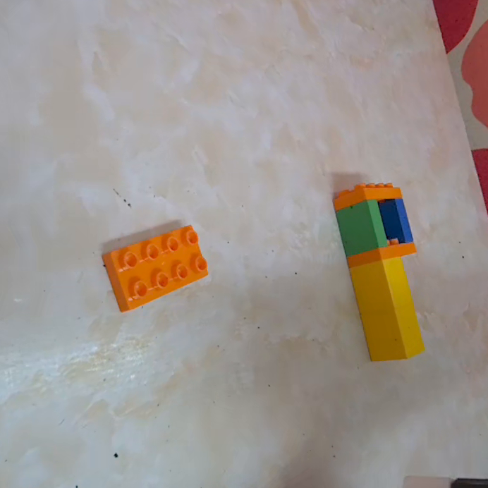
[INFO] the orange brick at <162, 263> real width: 3.1 centimeters
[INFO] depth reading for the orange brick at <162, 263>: 27.7 centimeters
